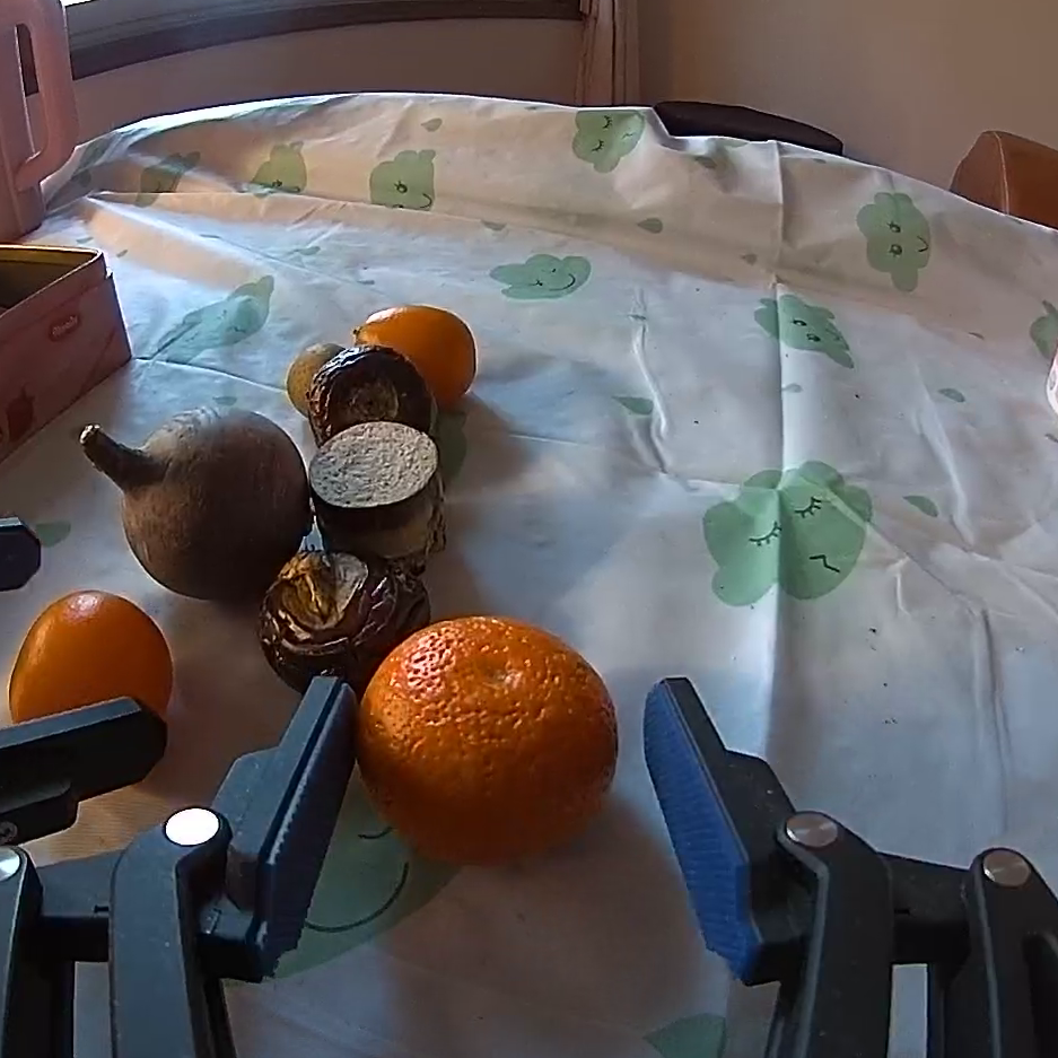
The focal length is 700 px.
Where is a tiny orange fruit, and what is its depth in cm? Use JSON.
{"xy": [434, 338], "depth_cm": 21.2}
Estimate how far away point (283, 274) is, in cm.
29.9
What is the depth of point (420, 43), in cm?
149.5
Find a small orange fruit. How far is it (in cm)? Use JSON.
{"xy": [484, 725], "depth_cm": 10.1}
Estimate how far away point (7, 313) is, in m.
0.194
